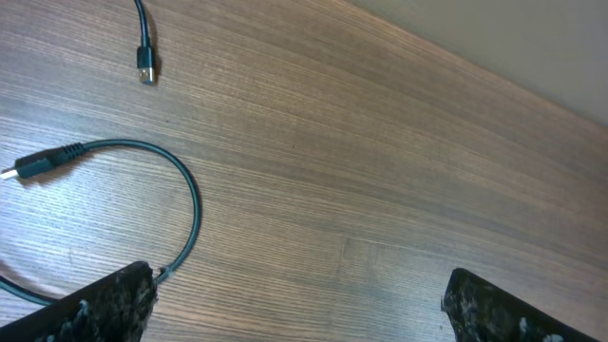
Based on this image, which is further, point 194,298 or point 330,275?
point 330,275

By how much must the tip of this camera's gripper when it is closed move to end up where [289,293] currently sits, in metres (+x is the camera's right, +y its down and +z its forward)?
(-0.013, 0.075, 0.181)

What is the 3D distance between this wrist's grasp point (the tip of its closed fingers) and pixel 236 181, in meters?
0.200

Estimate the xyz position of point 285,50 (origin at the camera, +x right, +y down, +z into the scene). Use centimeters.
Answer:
(-2.1, -13.2, 33.5)

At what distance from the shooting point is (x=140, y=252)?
0.807 feet

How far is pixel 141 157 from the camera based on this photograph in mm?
263

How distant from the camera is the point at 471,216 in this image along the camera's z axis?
0.364 meters

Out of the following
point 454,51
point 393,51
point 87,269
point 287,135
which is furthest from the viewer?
point 454,51

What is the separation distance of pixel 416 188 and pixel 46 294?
0.346 metres

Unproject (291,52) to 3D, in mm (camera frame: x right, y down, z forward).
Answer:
(-14, -130, 336)

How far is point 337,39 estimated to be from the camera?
1.186 feet

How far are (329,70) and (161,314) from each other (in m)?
0.287

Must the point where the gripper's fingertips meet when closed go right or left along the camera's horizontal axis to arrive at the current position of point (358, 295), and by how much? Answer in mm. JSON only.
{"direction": "right", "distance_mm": 53}

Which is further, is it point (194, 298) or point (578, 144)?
point (578, 144)

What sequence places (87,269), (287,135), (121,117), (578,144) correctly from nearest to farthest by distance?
1. (87,269)
2. (121,117)
3. (287,135)
4. (578,144)

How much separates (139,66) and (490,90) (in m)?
0.436

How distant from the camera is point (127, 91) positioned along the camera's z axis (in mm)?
273

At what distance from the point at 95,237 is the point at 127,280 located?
19.8 centimetres

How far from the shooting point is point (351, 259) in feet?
0.993

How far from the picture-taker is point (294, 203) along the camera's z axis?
0.298m

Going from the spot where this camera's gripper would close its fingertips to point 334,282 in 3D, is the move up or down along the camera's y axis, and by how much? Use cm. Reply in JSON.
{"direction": "down", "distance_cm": 7.1}

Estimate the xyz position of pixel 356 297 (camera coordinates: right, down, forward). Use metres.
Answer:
(0.050, 0.121, 0.295)

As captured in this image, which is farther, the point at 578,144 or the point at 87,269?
the point at 578,144

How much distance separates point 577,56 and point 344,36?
0.993 feet

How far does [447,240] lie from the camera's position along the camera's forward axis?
1.131ft

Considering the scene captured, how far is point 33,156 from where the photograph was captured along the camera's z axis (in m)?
0.228

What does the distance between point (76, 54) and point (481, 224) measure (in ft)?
1.487
